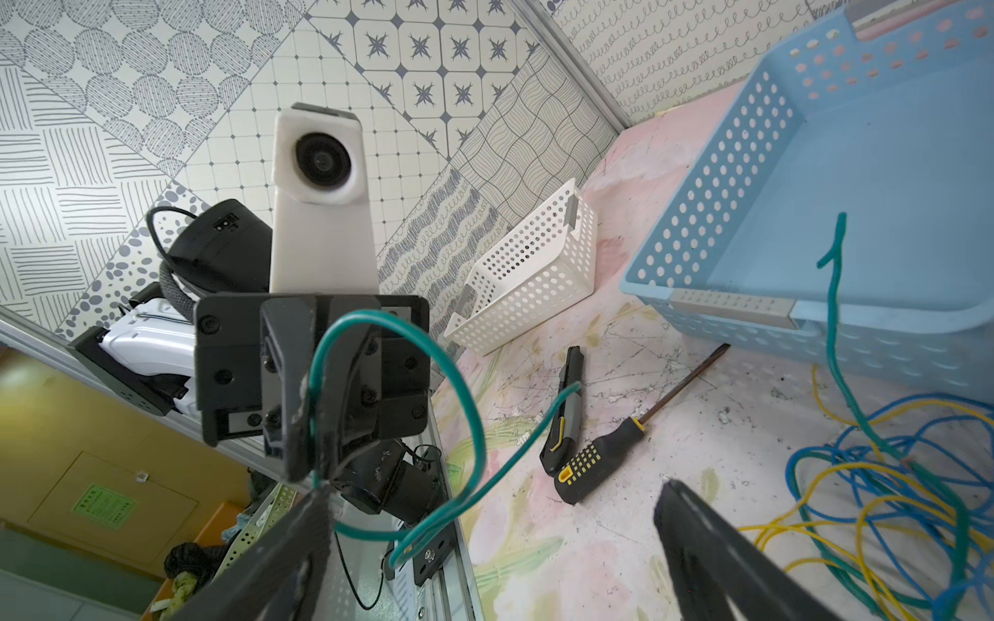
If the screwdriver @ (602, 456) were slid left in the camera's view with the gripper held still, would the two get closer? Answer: Yes
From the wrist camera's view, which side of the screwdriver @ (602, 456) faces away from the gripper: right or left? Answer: Right
